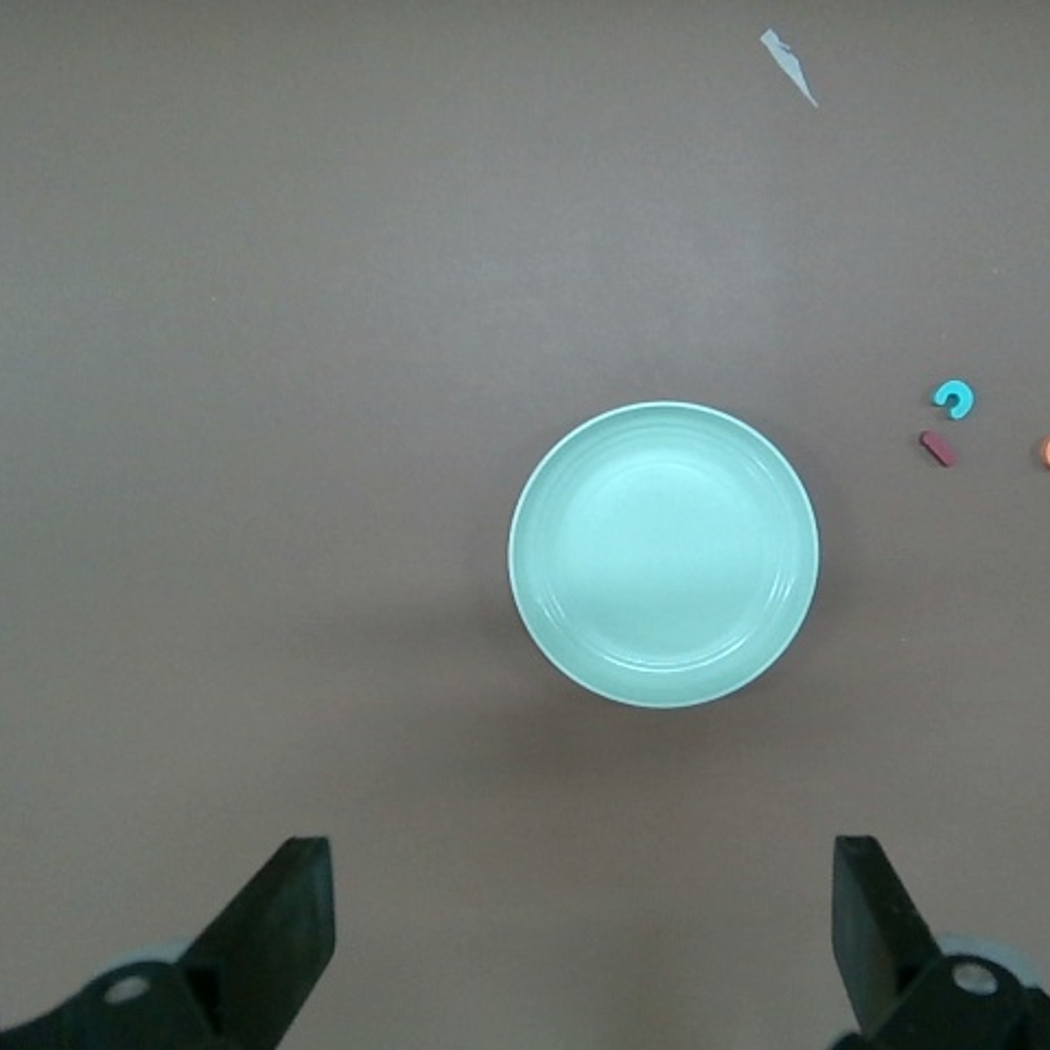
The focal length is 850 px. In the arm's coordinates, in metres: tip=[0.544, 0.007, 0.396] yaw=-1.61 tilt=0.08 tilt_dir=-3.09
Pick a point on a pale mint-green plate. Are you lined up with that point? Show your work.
Pale mint-green plate: pixel (663, 530)
Going straight down, the gripper lands at: (619, 527)
Gap right in the image ~ 0.029 m
Gap up in the image ~ -0.002 m
Image right, in the arm's axes = (cos(yaw), sin(yaw)) = (cos(-1.61), sin(-1.61)) = (-0.039, -0.999)
Image up, in the arm's axes = (-sin(yaw), cos(yaw)) = (0.999, -0.039)
Move = gap right * image right + gap up * image up = 0.029 * (-0.039, -0.999) + (-0.002) * (0.999, -0.039) = (-0.003, -0.029) m
Goal = tip + move = (0.544, 0.007) + (-0.003, -0.029) = (0.541, -0.022) m
Distance to move = sqrt((-0.003)**2 + (-0.029)**2) = 0.029 m
Lined up (within 0.02 m)? 0.029 >= 0.02, so no
